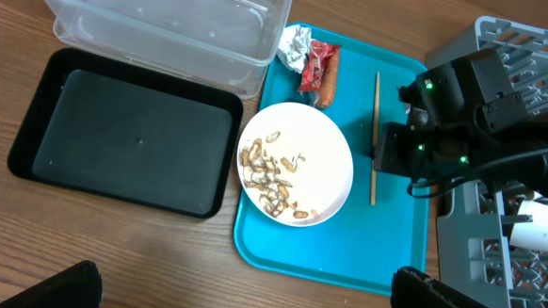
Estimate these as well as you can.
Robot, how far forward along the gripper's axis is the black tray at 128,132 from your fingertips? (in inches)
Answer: 13.8 in
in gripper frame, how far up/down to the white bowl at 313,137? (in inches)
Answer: 3.6 in down
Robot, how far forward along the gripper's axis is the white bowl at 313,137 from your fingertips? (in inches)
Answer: 14.9 in
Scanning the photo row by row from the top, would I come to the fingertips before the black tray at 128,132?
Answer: no
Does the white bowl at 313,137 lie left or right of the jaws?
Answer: right
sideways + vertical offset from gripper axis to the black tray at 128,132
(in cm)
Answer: 17.2 cm to the left / 7.2 cm down
